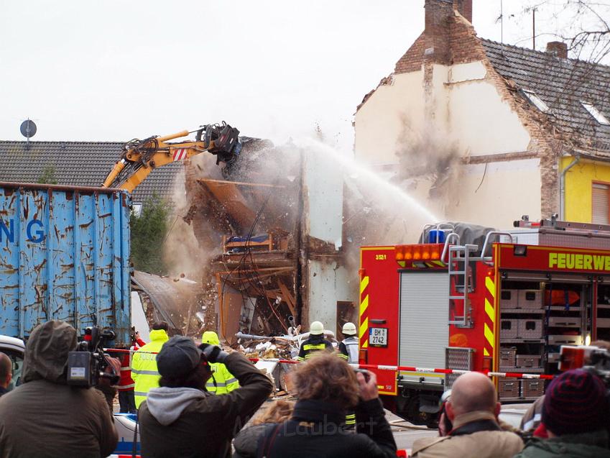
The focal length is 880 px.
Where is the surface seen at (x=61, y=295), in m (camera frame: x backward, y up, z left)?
(-11.49, -0.86, 3.18)

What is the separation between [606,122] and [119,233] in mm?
14152

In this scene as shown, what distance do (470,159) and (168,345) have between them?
18.4 meters

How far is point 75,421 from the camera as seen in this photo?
3.89 metres

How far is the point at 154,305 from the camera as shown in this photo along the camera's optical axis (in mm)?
19720

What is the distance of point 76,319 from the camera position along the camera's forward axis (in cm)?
1165

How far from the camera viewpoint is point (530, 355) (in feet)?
31.0

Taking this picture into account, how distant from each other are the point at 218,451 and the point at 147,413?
0.36 m

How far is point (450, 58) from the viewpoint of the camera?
2259 cm

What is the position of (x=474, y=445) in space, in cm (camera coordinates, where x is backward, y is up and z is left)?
(-336, -83, -65)

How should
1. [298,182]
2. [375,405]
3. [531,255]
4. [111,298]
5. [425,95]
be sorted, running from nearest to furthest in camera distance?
1. [375,405]
2. [531,255]
3. [111,298]
4. [298,182]
5. [425,95]

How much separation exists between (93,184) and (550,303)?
29043 millimetres

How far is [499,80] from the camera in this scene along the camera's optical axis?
21.1 m

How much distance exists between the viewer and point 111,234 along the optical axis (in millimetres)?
12103

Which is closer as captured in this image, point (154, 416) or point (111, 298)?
point (154, 416)

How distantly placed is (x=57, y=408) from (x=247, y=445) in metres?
0.87

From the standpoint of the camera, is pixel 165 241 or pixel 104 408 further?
pixel 165 241

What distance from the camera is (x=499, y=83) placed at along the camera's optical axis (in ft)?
69.2

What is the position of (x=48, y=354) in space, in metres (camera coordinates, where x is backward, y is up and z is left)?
(-3.92, -0.56, 1.14)

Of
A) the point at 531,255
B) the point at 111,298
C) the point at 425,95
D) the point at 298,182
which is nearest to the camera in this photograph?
the point at 531,255

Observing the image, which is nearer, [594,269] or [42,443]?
[42,443]

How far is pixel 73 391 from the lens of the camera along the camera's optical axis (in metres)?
3.94

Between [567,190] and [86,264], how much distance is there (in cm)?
1190
